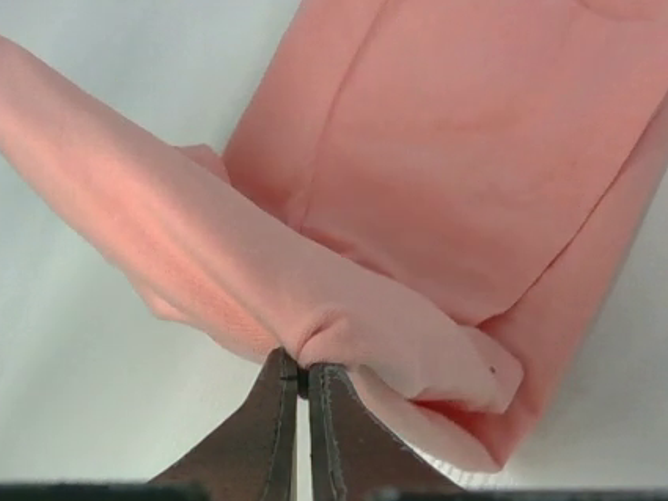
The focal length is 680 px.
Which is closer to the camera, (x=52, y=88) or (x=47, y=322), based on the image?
(x=52, y=88)

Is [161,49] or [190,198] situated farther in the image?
[161,49]

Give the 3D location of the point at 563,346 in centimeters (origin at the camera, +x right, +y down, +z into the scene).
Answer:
(9.5, 4.0, 28.4)

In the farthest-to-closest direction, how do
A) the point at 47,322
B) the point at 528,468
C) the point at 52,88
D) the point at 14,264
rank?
the point at 14,264 > the point at 47,322 > the point at 528,468 > the point at 52,88

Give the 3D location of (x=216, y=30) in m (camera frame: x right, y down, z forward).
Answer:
(-0.080, -0.149, 0.466)

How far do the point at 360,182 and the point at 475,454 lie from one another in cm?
15.2

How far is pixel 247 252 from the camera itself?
0.15 meters

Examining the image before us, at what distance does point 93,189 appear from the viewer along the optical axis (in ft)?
0.58

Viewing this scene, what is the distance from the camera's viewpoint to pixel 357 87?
381mm

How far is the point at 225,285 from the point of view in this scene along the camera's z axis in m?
0.15

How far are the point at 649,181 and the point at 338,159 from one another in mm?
151

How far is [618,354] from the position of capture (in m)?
0.28

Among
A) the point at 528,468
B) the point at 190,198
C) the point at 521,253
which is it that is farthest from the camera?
the point at 521,253

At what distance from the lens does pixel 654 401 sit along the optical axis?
0.864 feet

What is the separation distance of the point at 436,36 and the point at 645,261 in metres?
0.17

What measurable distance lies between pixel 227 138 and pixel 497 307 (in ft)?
0.68

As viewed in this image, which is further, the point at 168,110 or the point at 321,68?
the point at 168,110

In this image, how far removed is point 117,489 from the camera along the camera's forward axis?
0.110ft

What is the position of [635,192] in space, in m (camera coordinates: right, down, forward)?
(0.128, -0.025, 0.294)

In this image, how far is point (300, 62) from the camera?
39.5 cm

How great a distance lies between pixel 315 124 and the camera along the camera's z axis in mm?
380

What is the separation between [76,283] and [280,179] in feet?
0.56

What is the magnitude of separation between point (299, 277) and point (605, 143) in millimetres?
208
